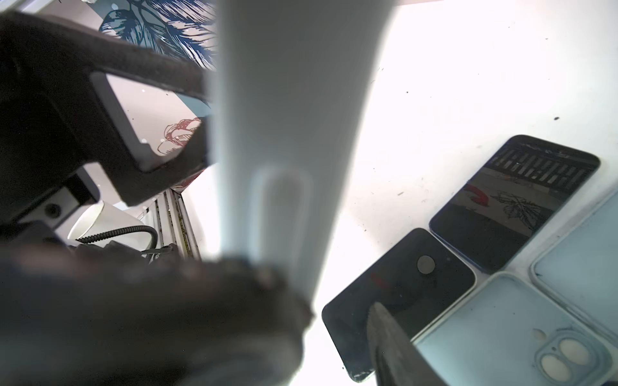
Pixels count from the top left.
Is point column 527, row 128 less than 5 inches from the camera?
No.

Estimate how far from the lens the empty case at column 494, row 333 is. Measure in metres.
0.176 metres.

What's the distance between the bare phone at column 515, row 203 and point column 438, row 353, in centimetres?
15.3 centimetres.

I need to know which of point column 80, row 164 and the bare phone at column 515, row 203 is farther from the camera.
The bare phone at column 515, row 203.

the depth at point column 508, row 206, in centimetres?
21.4 centimetres.

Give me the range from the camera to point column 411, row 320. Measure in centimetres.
20.1 centimetres.

